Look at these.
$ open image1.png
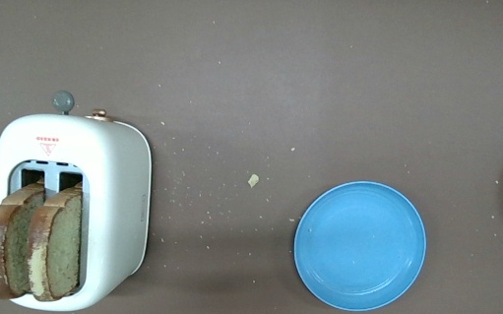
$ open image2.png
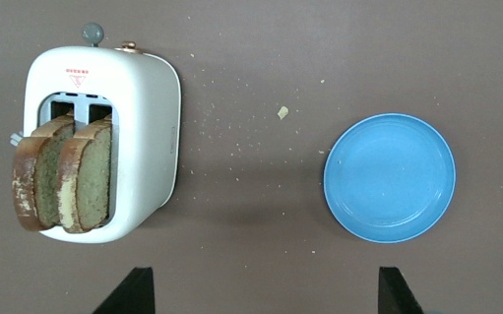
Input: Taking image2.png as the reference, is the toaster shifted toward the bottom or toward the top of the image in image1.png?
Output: Toward the bottom.
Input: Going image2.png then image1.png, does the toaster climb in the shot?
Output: No.
